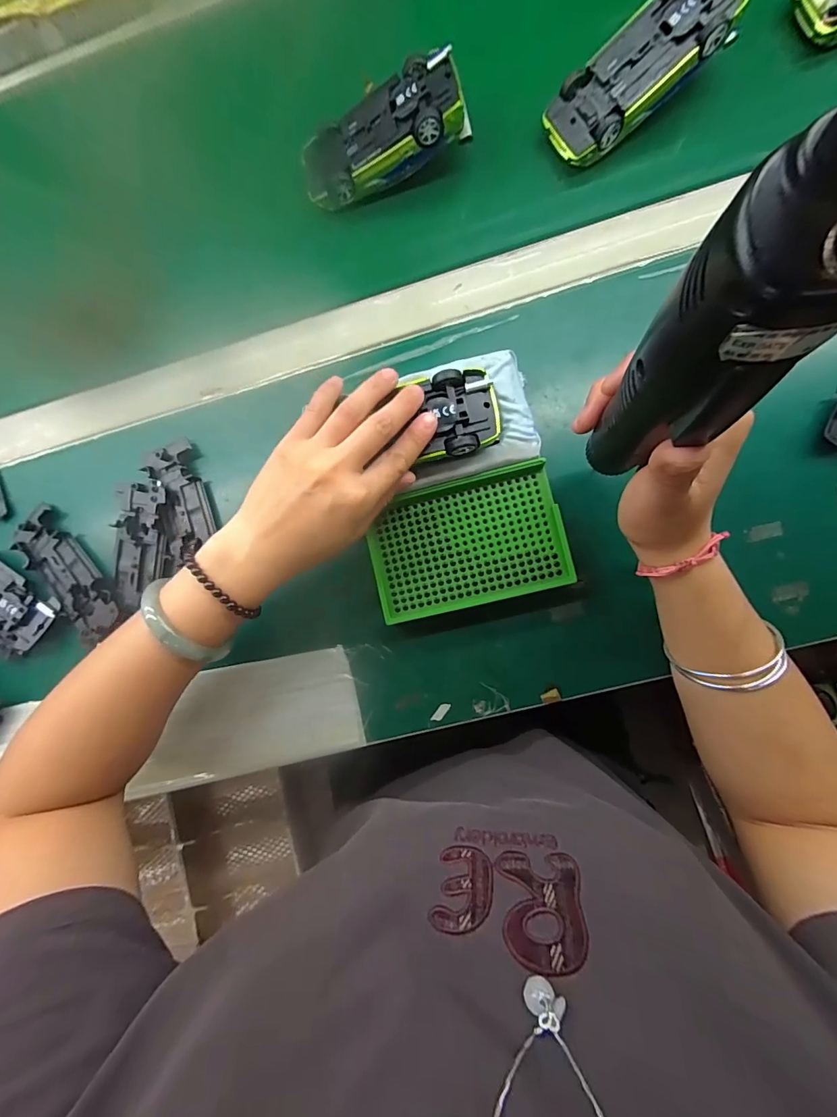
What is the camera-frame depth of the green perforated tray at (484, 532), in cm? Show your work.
Opposite edges: (371, 565), (563, 521)
Physical size across the view ~ 14.5 cm
Apparent size = sqrt((563 - 371)**2 + (565 - 521)**2) = 197 px
Focal length ~ 430 px
Distance from the camera = focal length * physical size / apparent size = 430 * 14.5 / 197 = 31.6 cm
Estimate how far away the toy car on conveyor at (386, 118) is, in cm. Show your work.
Opposite edges: (305, 181), (460, 84)
Physical size across the view ~ 14.3 cm
Apparent size = sqrt((460 - 305)**2 + (181 - 84)**2) = 183 px
Distance from the camera = focal length * physical size / apparent size = 430 * 14.3 / 183 = 33.6 cm
